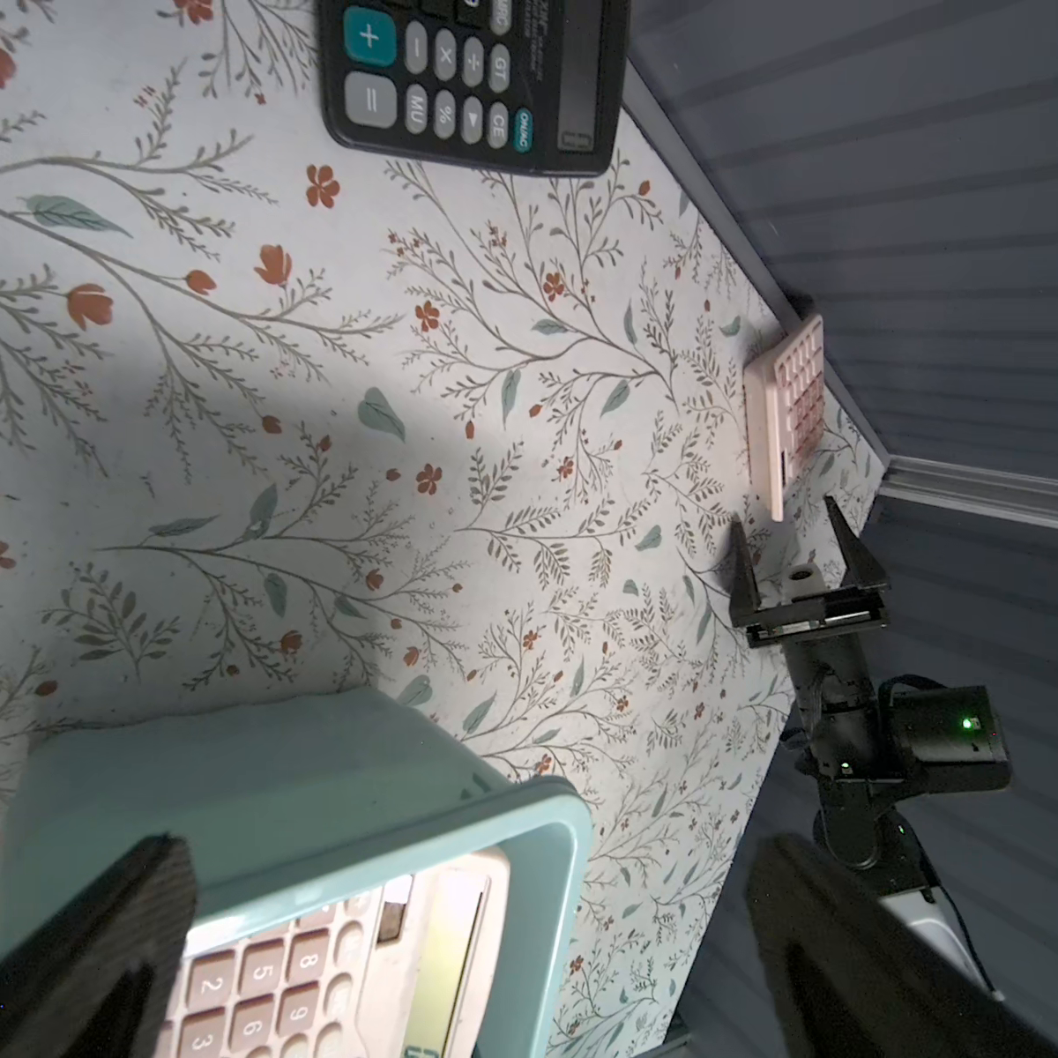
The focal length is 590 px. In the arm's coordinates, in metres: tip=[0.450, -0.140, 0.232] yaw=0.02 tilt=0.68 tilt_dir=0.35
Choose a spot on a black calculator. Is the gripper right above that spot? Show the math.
Black calculator: at (470, 82)
Going straight down, the gripper lands at: (166, 543)
Gap right in the image ≈ 0.144 m
Gap up in the image ≈ 0.186 m
Image right, in the arm's axes = (cos(yaw), sin(yaw)) = (cos(0.02), sin(0.02)) = (1.000, 0.020)
Image up, in the arm's axes = (-sin(yaw), cos(yaw)) = (-0.020, 1.000)
Move = gap right × image right + gap up × image up = 0.144 × (1.000, 0.020) + 0.186 × (-0.020, 1.000) = (0.140, 0.189) m
Goal = tip + move = (0.450, -0.140) + (0.140, 0.189) = (0.590, 0.049) m
Distance to move = √(0.140² + 0.189²) = 0.235 m
Lined up (within 0.02 m)? 0.235 ≥ 0.02, so no
